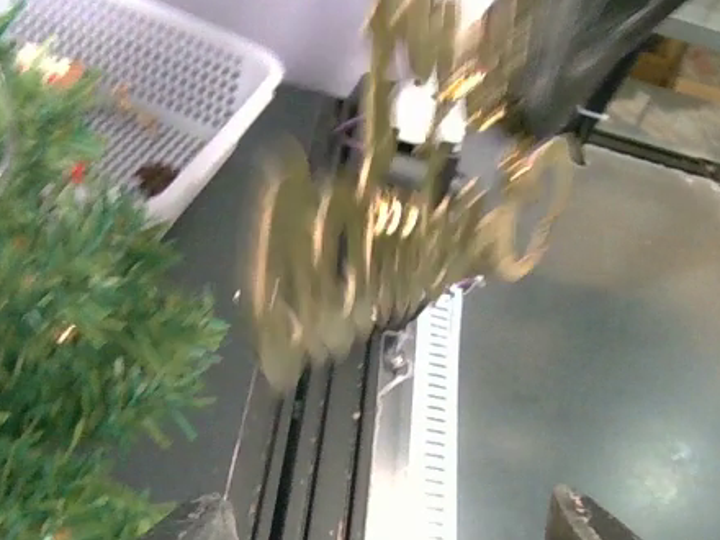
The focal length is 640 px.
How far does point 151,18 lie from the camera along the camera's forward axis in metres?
0.650

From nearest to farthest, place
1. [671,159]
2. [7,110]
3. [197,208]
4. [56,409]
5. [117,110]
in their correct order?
1. [7,110]
2. [56,409]
3. [197,208]
4. [117,110]
5. [671,159]

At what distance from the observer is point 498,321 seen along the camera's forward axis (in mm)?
616

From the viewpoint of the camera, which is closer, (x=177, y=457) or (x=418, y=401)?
(x=177, y=457)

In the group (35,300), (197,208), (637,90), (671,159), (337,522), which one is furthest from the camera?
(637,90)

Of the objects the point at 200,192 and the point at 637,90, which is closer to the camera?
the point at 200,192

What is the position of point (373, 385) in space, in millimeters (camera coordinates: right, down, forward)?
(12, 97, 538)

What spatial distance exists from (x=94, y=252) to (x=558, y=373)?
0.480 meters

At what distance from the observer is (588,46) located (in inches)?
5.62

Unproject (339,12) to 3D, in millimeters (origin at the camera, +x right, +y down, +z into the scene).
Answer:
(-24, -312, 799)

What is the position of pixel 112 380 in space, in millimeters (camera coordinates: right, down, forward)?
(-95, 42, 249)

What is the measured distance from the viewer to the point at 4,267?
19.2 centimetres

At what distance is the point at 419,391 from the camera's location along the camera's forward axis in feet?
1.780

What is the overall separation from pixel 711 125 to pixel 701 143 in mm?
172

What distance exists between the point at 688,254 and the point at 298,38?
54.8 centimetres

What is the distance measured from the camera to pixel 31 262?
19.5 centimetres

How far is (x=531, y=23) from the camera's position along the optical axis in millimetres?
135

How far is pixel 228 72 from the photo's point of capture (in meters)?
0.655

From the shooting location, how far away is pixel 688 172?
2.895ft

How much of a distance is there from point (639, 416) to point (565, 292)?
149mm

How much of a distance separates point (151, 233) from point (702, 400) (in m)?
0.560

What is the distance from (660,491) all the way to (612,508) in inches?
2.11

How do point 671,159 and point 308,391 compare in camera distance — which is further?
point 671,159
